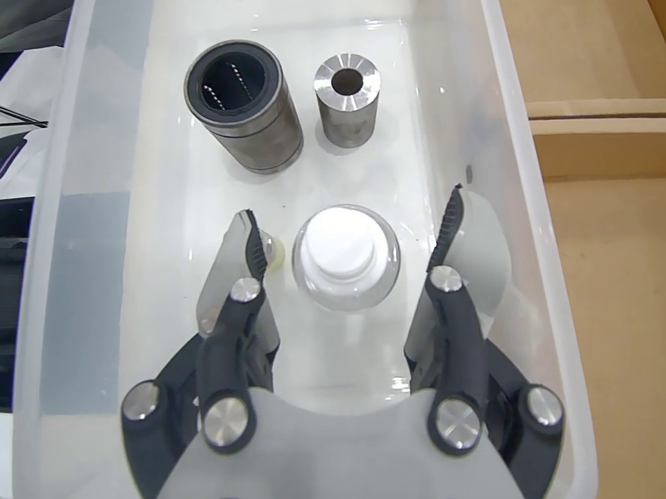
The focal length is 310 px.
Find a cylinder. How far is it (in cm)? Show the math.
Position in the image: (235, 83)
Endpoints: (203, 53), (299, 154)
Size in pixels = √((299 - 203)² + (154 - 53)²) = 139 px
True size ≈ 7.9 cm
Depth = focal length · true size / size in pixels = 310 · 7.9 / 139 = 17.6 cm
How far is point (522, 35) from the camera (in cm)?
23.9
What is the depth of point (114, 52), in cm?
15.6
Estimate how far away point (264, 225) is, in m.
0.21
